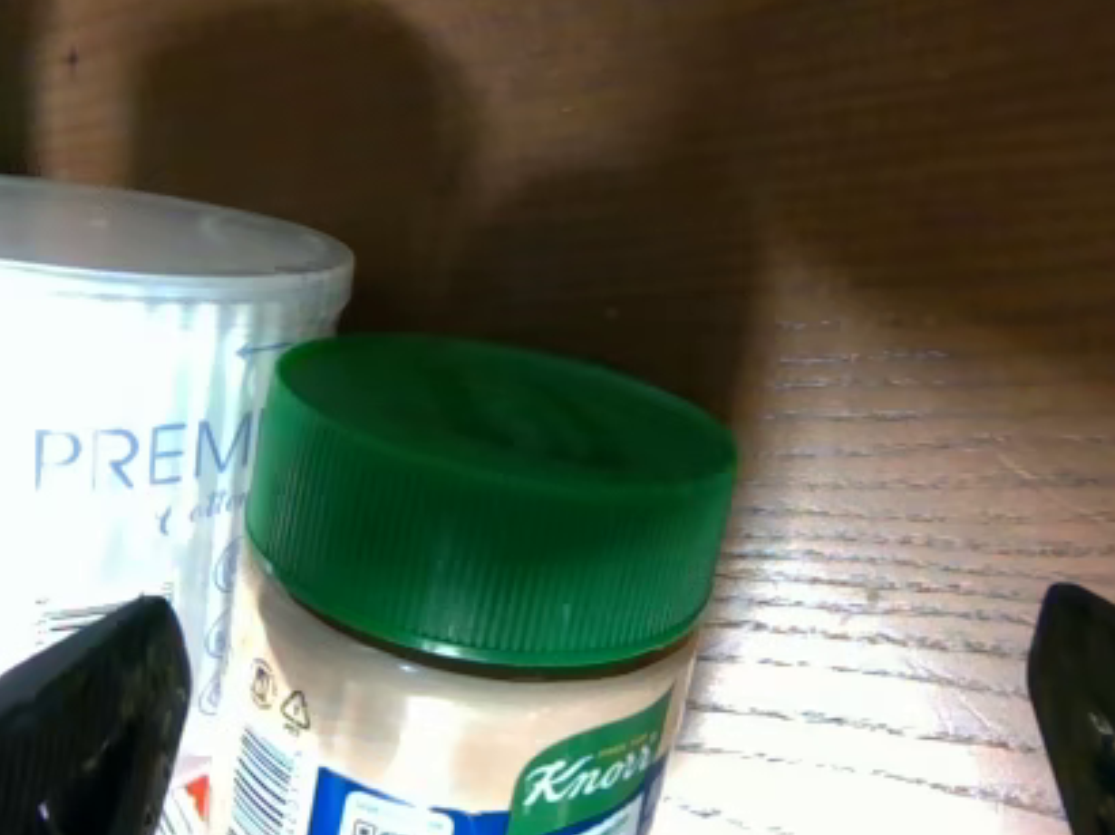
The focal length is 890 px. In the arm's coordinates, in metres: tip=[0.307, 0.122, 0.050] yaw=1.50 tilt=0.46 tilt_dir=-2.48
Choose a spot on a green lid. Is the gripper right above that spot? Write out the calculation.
Green lid: pixel (488, 507)
Where the gripper would land: (608, 650)
Error right in the image ≈ -0.011 m
Error up in the image ≈ 0.017 m
Image right, in the arm's axes = (cos(yaw), sin(yaw)) = (cos(1.50), sin(1.50)) = (0.071, 0.997)
Image up, in the arm's axes = (-sin(yaw), cos(yaw)) = (-0.997, 0.071)
Move = error right × image right + error up × image up = -0.011 × (0.071, 0.997) + 0.017 × (-0.997, 0.071) = (-0.018, -0.010) m
New position = tip + move = (0.307, 0.122) + (-0.018, -0.010) = (0.289, 0.112) m
Length of the move = √((-0.018)² + (-0.010)²) = 0.021 m
Lined up (within 0.02 m)? 0.021 ≥ 0.02, so no
